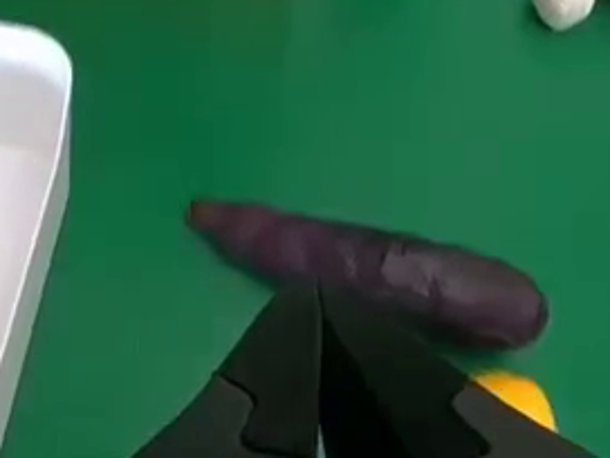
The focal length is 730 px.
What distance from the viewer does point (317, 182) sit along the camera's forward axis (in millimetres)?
370

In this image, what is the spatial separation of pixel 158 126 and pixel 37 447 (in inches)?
6.50

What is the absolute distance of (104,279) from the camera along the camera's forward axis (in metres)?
0.326

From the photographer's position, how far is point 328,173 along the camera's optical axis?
1.228 feet

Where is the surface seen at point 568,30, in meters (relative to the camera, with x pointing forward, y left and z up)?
(0.454, -0.161, 0.123)

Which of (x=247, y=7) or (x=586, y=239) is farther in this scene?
(x=247, y=7)

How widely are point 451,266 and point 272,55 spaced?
165 millimetres

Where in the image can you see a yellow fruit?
(516, 398)

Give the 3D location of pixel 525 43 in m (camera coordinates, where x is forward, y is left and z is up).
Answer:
(0.442, -0.132, 0.112)

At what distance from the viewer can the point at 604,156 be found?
16.17 inches

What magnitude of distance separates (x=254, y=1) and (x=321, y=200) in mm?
139

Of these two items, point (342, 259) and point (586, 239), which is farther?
point (586, 239)

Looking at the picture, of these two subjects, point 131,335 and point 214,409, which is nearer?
point 214,409

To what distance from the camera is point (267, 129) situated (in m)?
0.381

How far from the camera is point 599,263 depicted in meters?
0.376

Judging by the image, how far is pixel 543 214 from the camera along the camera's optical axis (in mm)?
385

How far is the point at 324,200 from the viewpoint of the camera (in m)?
0.366

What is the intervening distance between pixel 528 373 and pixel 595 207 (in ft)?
0.347
